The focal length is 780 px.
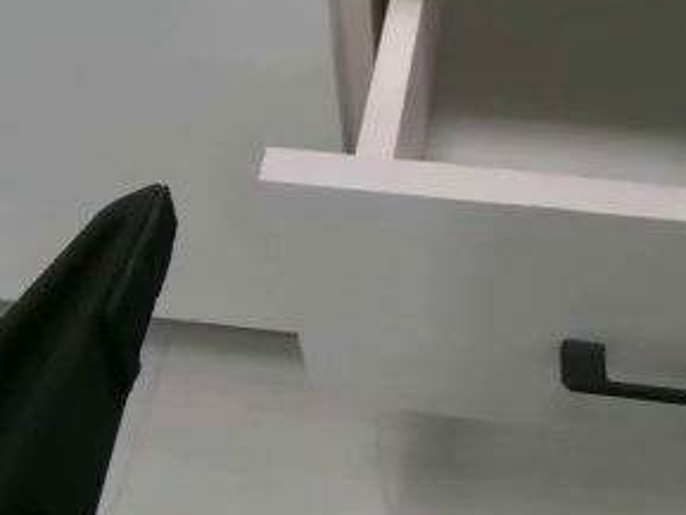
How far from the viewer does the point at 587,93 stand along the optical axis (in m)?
0.60

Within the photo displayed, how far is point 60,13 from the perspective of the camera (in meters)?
0.41

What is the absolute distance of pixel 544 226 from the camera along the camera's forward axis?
34.4 centimetres

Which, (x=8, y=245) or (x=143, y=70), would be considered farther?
(x=8, y=245)

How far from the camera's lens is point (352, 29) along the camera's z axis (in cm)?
40.3

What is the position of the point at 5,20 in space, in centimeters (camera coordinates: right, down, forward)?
(-17.4, -12.4, 41.7)

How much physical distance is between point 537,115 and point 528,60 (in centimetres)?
5.9

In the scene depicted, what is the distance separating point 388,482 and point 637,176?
421 mm

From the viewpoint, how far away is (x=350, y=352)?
1.519 feet

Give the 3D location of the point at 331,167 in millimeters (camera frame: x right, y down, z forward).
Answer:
(-4, -41, 355)

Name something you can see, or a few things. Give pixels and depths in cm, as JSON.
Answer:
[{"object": "drawer", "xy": [608, 271], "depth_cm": 36.0}]

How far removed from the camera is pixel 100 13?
405 millimetres

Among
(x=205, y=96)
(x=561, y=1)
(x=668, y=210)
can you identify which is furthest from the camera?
(x=561, y=1)

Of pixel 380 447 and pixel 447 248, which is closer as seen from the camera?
pixel 447 248

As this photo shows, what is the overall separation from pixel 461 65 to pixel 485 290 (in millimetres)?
294

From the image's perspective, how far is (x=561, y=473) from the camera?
2.561 ft

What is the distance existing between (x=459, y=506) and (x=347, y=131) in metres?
0.47

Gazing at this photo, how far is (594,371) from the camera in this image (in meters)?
0.41
